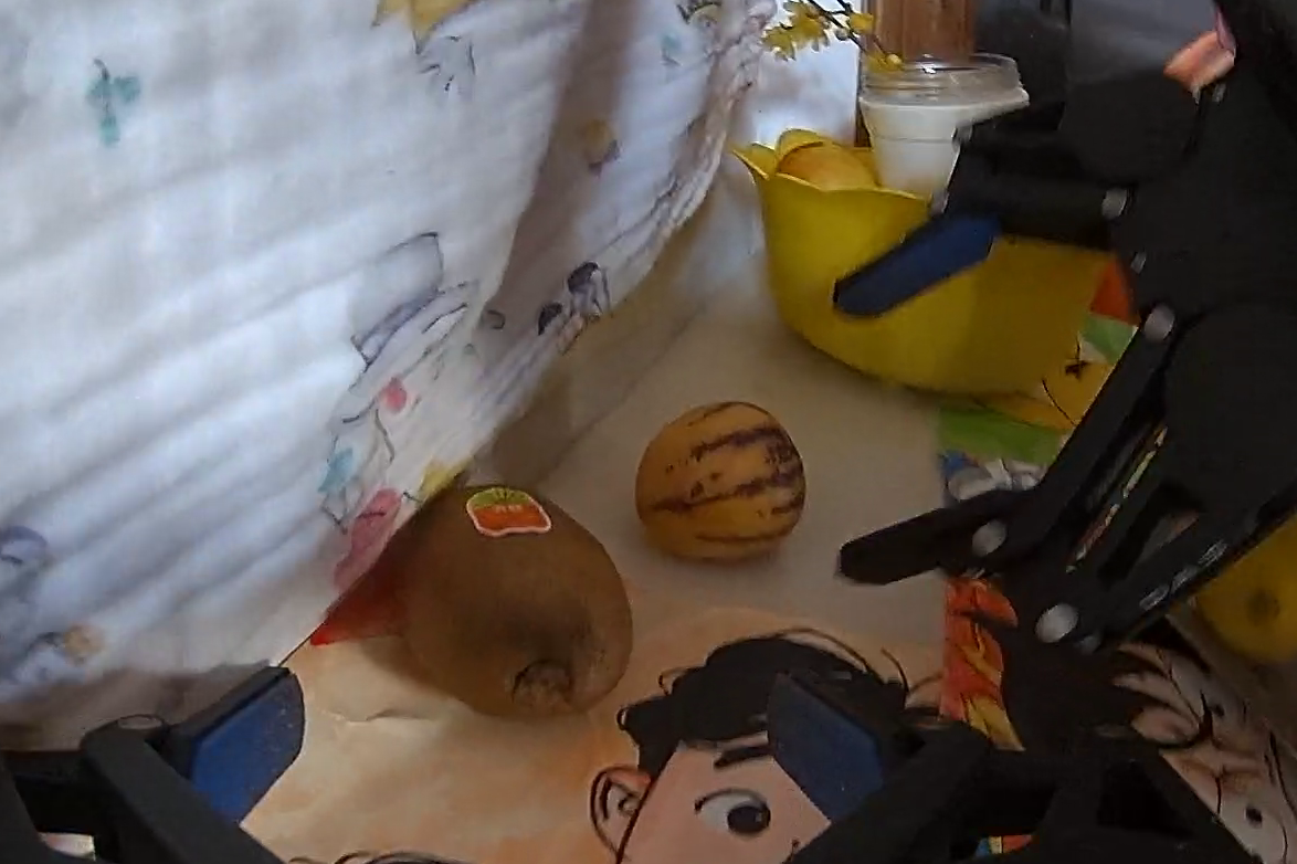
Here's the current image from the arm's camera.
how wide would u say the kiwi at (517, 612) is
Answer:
52 millimetres
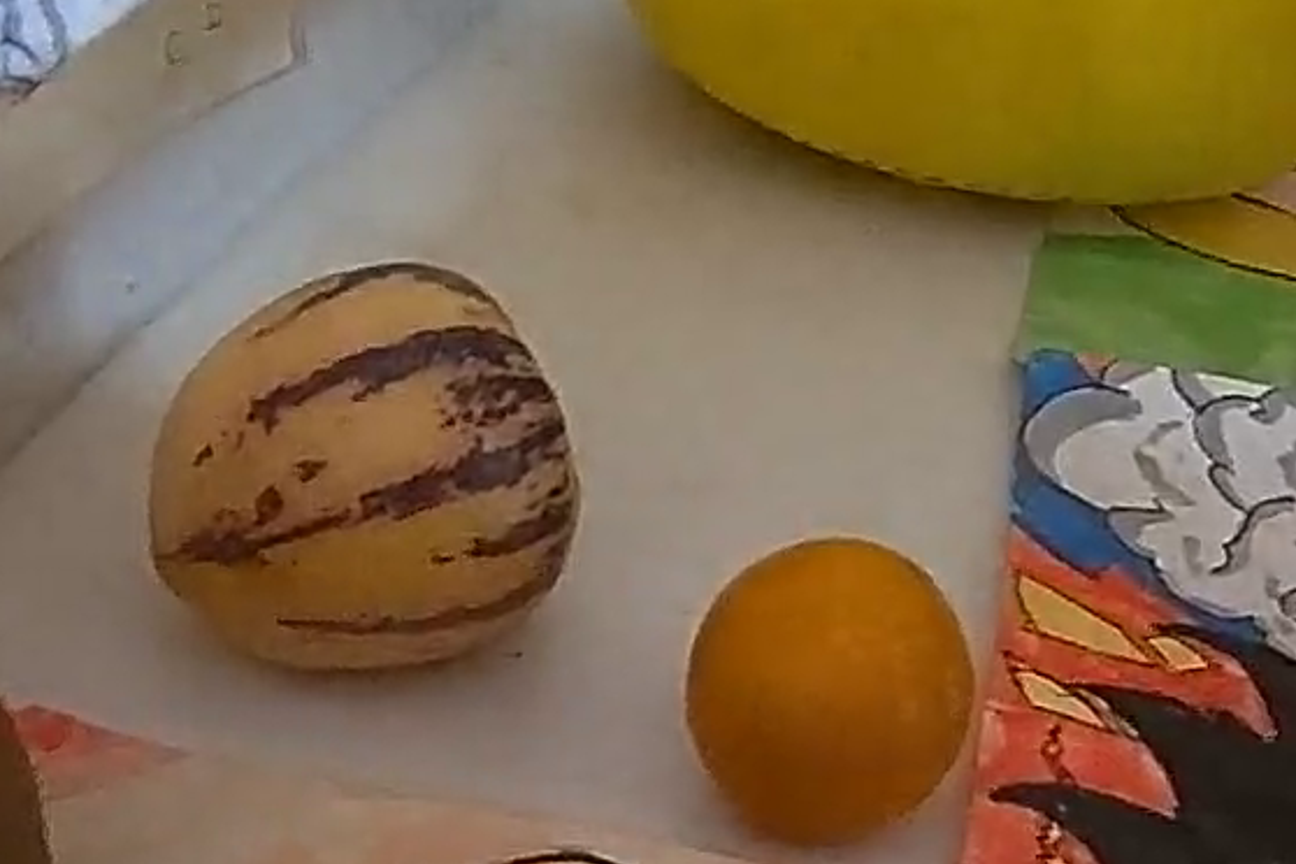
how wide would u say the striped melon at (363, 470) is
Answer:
50 millimetres
